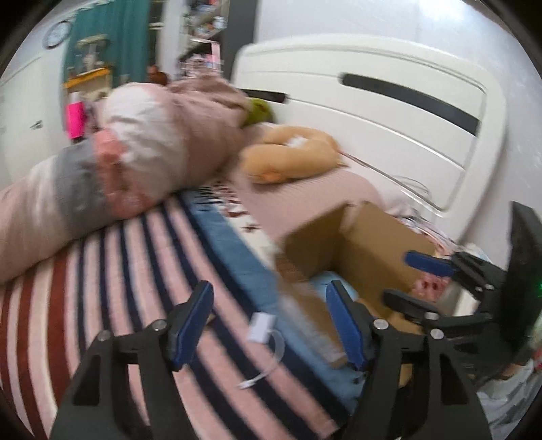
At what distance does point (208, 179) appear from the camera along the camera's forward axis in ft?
2.211

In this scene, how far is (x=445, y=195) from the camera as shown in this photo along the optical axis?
45.1cm

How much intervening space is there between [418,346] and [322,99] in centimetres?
87.3

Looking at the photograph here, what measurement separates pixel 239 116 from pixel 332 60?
0.456m

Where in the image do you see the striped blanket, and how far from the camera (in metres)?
(112,271), 0.365 metres

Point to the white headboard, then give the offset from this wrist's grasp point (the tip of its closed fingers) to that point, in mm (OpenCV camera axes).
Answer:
[390,112], offset (389, -414, 384)

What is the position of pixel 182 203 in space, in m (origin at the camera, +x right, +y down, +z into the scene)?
(-0.263, -0.076, 0.580)

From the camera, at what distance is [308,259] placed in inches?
12.18

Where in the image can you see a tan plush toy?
(291, 156)

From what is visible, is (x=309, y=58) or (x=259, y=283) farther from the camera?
(x=309, y=58)

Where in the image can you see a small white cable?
(261,327)

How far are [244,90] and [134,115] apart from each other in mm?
936

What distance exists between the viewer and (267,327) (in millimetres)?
310

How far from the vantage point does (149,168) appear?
0.444m

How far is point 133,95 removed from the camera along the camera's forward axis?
391mm

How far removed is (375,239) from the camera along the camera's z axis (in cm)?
29.4

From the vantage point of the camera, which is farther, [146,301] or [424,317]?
[146,301]

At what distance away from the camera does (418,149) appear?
0.483 m

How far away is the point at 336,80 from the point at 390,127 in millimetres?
293

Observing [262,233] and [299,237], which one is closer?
[299,237]

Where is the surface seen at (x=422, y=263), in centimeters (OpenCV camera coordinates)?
(15.9, 3.7, 17.3)
